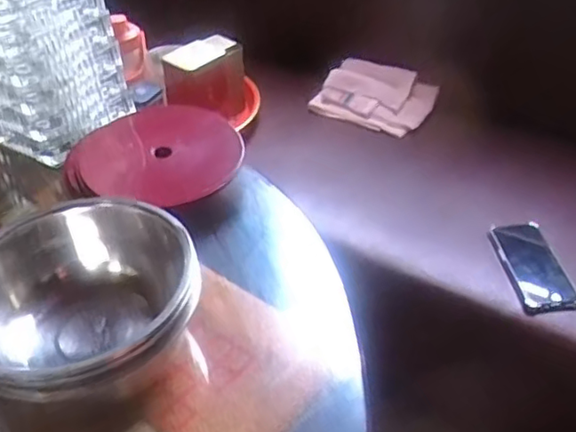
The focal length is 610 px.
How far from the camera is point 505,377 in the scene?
2.986ft

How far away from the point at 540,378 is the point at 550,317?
0.373ft

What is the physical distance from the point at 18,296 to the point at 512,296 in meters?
0.651

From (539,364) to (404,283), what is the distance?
0.742 feet

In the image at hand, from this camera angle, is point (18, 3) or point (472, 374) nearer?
point (18, 3)

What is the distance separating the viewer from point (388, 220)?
40.23 inches

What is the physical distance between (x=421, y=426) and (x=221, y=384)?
620mm

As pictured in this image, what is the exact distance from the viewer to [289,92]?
1.261 metres

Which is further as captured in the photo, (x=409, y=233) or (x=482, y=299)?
(x=409, y=233)

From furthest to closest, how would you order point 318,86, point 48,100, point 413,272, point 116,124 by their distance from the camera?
point 318,86 > point 413,272 > point 116,124 > point 48,100

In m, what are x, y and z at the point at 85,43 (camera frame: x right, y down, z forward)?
(-0.241, -0.206, 0.732)

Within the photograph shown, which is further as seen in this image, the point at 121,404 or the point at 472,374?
the point at 472,374

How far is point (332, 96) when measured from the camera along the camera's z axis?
1.250 metres

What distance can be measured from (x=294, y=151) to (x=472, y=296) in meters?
0.432

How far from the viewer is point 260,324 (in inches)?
22.03

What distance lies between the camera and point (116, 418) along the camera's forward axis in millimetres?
496

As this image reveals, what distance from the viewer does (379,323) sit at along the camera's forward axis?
102.1cm

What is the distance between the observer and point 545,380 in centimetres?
87.4

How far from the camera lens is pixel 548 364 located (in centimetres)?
85.5

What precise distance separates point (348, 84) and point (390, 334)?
53.1 cm

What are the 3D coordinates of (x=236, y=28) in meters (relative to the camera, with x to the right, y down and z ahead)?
(-0.106, -0.389, 1.281)

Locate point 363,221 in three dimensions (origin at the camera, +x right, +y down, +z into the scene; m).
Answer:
(0.129, 0.010, 1.054)

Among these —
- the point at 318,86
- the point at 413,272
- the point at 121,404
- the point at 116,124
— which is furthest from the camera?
the point at 318,86
